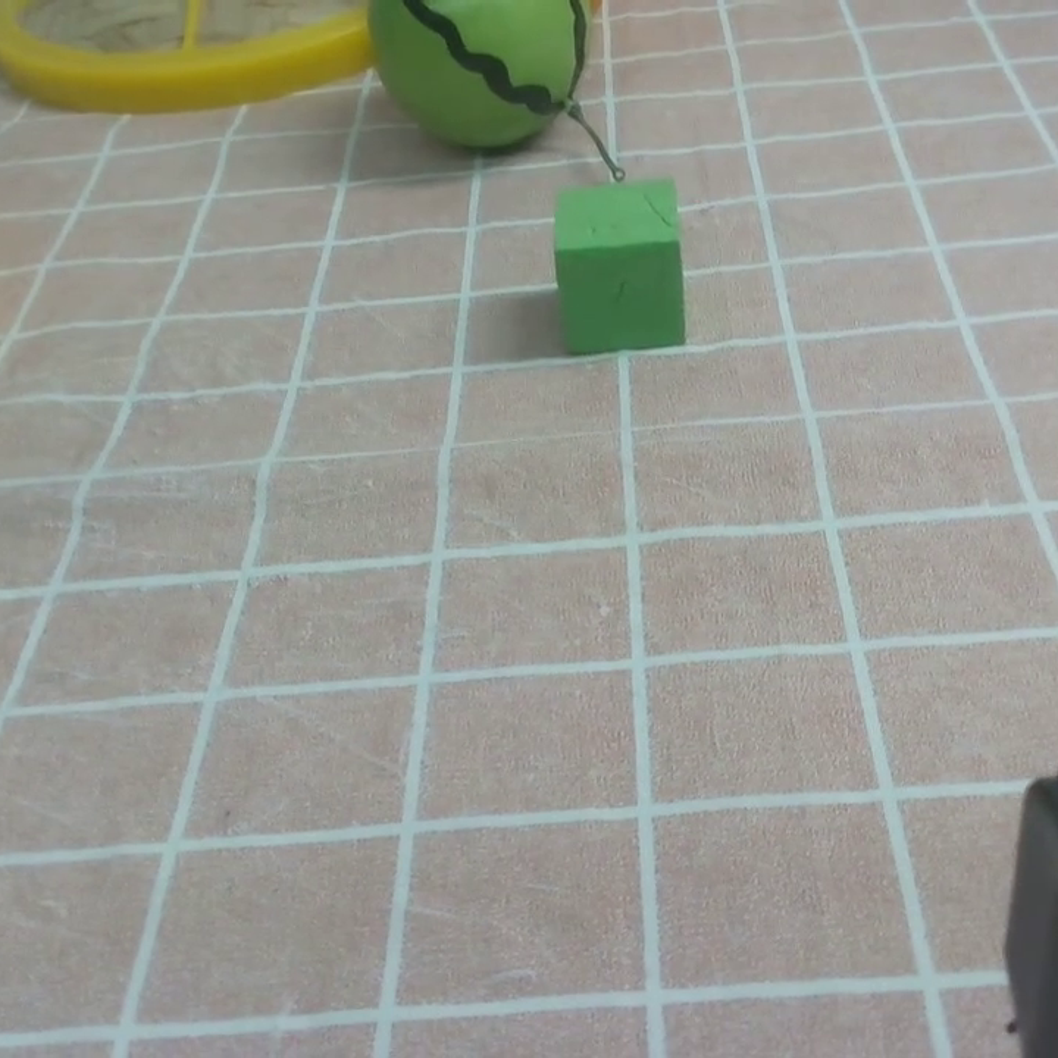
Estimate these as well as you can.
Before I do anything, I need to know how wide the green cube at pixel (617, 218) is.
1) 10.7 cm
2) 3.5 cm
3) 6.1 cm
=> 2) 3.5 cm
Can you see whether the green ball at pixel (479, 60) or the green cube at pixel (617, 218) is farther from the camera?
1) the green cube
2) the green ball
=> 2) the green ball
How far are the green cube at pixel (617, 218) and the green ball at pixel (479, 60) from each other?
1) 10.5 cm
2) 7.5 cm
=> 1) 10.5 cm
